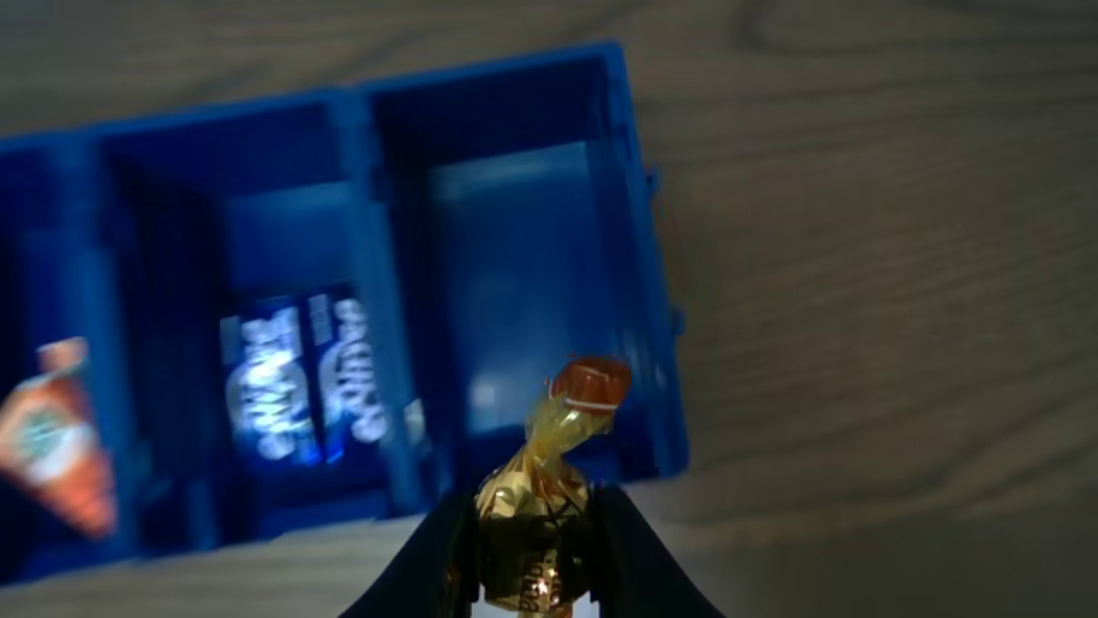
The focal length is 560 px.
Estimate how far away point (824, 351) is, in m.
0.274
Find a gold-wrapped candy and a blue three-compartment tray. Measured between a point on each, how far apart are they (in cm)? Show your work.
Gold-wrapped candy: at (532, 498), depth ≈ 8.6 cm
Blue three-compartment tray: at (443, 187), depth ≈ 27.4 cm
Offset in the image plane ≈ 10.2 cm
Depth offset = 27.4 - 8.6 = 18.8 cm
Total distance = √(offset in the image plane² + depth offset²) = √(10.2² + 18.8²) = 21.4 cm
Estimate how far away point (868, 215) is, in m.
0.278
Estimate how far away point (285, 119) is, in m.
0.207
